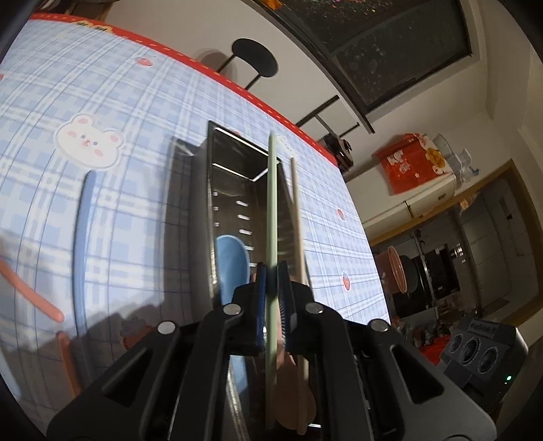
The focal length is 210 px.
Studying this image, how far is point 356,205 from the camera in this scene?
1.738m

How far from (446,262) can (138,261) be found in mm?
3931

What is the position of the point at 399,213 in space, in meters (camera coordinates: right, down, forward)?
(1.057, -0.036, 1.502)

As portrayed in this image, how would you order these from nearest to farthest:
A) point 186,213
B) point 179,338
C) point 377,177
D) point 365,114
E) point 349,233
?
point 179,338
point 186,213
point 349,233
point 365,114
point 377,177

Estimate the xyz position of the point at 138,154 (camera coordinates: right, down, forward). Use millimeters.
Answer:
(-111, -52, 143)

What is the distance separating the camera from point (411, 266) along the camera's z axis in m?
1.048

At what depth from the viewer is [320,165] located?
0.469m

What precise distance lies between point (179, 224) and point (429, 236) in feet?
12.688

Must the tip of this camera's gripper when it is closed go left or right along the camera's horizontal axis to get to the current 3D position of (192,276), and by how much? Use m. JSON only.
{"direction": "left", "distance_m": 0.056}

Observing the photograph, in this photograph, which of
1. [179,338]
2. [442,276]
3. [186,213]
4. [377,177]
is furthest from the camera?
[442,276]

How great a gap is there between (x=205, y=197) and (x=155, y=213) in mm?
45

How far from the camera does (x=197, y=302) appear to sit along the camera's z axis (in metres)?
0.123

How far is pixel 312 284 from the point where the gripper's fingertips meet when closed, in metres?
0.130

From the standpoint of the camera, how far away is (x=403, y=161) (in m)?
1.466

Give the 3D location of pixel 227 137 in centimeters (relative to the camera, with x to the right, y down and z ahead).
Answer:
(-4.1, -7.4, 17.9)

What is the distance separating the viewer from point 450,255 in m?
2.516

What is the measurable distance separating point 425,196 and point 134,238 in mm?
1784

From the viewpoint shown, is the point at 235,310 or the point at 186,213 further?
the point at 186,213

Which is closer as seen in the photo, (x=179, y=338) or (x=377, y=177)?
(x=179, y=338)

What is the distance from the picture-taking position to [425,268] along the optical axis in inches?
104.22

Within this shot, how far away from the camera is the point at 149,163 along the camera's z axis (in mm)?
149

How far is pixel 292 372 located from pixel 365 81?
169.9 centimetres

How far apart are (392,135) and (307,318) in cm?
197.1

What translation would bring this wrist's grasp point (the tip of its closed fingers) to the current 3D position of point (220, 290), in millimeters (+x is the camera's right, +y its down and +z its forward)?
(-28, 5, -25)

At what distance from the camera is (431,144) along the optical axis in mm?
1298

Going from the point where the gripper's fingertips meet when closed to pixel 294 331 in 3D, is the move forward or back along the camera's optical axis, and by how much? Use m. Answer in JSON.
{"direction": "back", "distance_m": 0.060}

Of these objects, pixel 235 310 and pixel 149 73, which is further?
pixel 149 73
